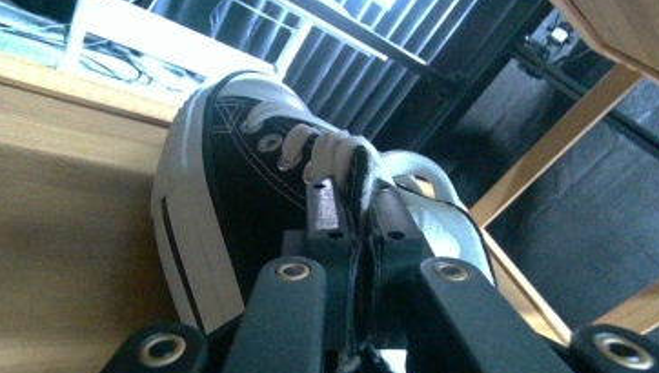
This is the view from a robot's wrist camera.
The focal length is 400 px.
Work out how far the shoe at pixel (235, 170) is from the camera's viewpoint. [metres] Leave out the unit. 0.138
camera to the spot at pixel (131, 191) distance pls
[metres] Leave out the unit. 0.170
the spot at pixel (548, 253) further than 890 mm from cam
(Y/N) Y.
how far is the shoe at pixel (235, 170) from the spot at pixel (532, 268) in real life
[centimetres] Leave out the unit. 124.8
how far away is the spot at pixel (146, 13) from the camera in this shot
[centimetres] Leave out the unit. 138.6
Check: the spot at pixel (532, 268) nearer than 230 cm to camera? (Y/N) Y.
